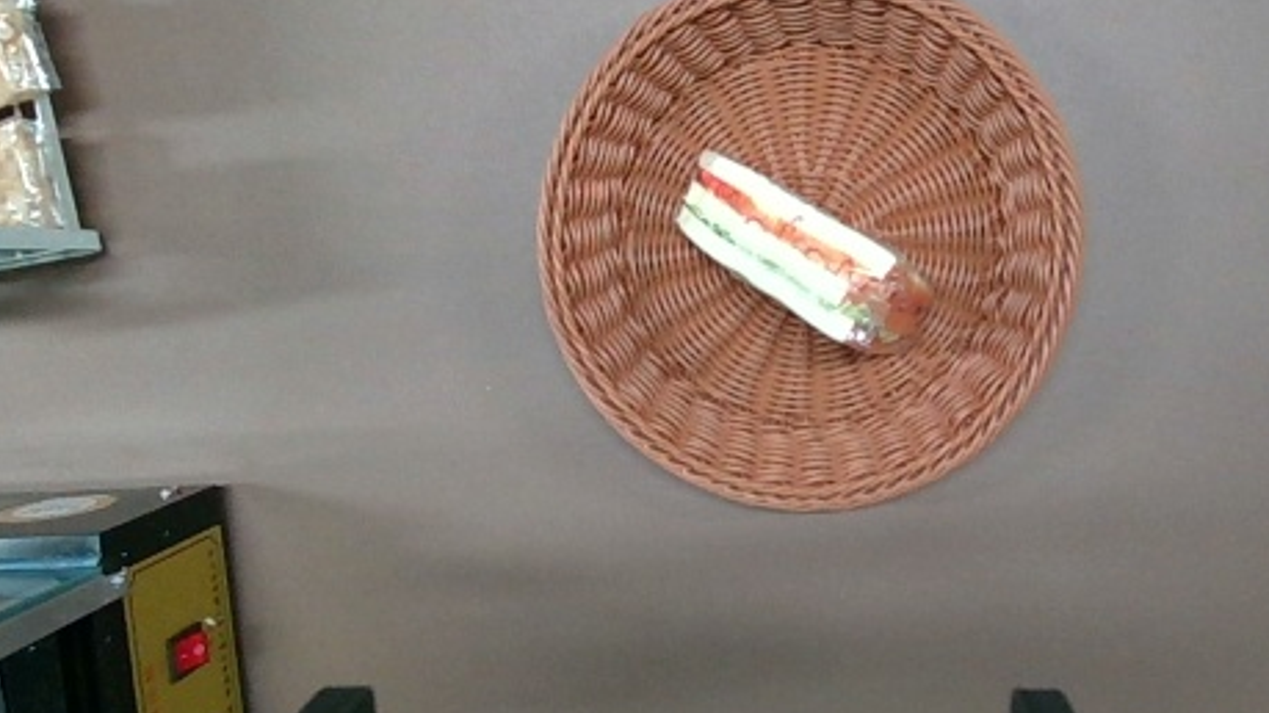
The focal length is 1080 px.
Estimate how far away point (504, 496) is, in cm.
65.1
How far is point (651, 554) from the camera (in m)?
0.652
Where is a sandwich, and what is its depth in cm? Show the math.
Position in the image: (803, 247)
Endpoints: (775, 299), (826, 214)
Size in the image = √((826 - 775)² + (299 - 214)²) = 99 px
Real size ≈ 4.9 cm
Distance from the camera = focal length × real size / size in the image = 1080 × 4.9 / 99 = 53.5 cm
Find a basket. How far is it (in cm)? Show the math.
Position in the image: (623, 379)
Endpoints: (537, 236), (1082, 236)
Size in the image = 1082 - 537 = 545 px
Real size ≈ 29.2 cm
Distance from the camera = focal length × real size / size in the image = 1080 × 29.2 / 545 = 57.9 cm
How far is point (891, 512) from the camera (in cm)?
64.5
